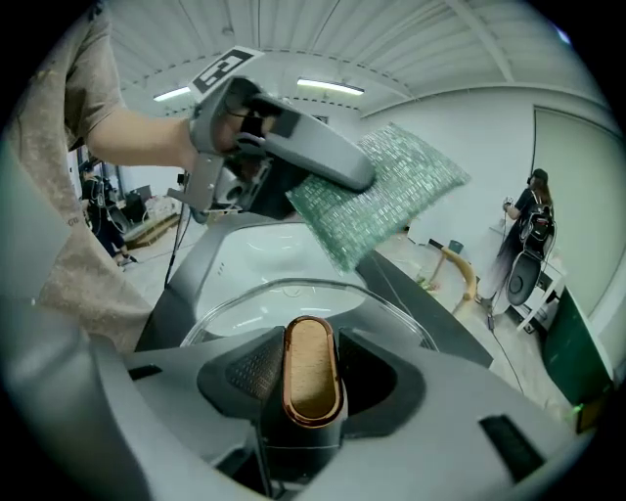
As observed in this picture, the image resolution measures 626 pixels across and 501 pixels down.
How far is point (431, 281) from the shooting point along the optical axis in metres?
0.651

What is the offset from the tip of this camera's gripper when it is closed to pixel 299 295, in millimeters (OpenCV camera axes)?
(-13, 8, 116)

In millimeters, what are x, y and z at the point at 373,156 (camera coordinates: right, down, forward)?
(53, -87, 110)

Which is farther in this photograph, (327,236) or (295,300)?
(295,300)

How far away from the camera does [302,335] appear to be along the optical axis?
0.085 metres

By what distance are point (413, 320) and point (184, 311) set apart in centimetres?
33.8

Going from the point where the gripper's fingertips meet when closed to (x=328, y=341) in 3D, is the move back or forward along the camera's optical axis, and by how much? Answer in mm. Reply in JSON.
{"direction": "back", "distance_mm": 26}

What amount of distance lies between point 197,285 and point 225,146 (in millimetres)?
248

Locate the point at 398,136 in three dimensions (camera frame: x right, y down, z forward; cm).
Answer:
(8.2, -11.4, 10.7)

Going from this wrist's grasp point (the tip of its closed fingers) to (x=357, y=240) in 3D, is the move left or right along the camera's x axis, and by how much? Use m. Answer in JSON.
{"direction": "right", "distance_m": 0.043}

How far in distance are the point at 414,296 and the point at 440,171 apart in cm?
20.5

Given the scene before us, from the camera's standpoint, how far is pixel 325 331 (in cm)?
8.6

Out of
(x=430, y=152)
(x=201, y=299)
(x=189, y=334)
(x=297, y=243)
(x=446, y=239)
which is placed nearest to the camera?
(x=430, y=152)

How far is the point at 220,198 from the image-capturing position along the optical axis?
0.406 ft

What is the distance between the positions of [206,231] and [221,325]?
16.29 inches

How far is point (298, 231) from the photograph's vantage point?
0.536 m

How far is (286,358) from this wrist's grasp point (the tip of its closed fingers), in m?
0.035

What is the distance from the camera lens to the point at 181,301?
0.195 metres

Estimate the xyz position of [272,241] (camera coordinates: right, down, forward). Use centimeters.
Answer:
(-14.0, -4.9, 49.8)

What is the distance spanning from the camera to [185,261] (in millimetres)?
289

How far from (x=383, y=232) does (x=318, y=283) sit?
15.1 centimetres

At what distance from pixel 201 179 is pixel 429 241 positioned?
3.082 meters

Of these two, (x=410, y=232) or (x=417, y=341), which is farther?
(x=410, y=232)

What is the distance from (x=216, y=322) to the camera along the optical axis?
16.6 centimetres

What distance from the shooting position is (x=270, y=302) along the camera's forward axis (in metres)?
0.207

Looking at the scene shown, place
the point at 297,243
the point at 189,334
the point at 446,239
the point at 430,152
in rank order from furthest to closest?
1. the point at 446,239
2. the point at 297,243
3. the point at 189,334
4. the point at 430,152
